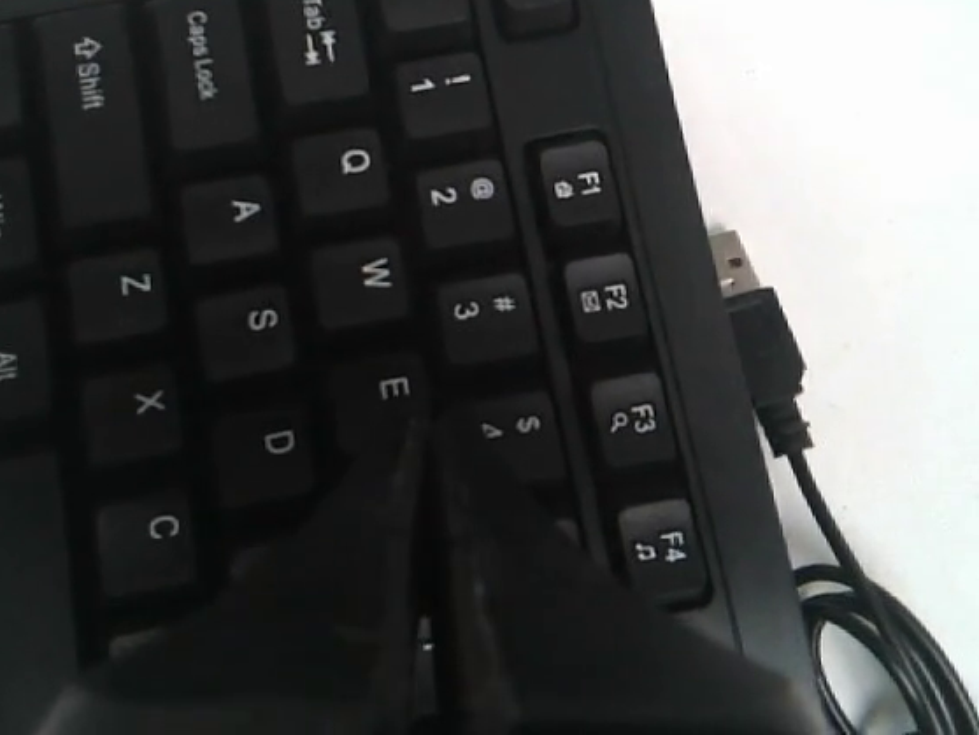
1. Across and up/down, how far is the USB plug near (x=744, y=278) from where the TCP is pointing?
5.9cm right and 1.9cm up in the gripper's frame.
